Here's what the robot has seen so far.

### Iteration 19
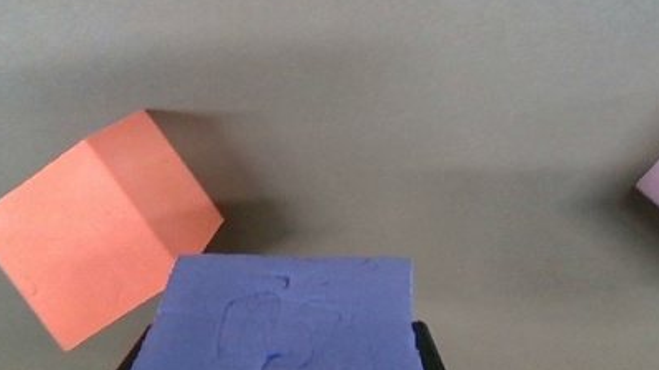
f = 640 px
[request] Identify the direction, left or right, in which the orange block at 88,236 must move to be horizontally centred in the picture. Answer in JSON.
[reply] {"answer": "right"}

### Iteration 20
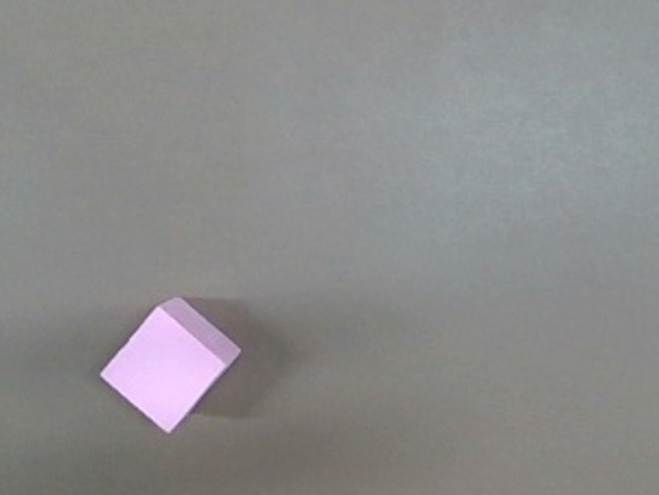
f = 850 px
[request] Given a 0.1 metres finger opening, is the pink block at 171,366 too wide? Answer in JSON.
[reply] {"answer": false}
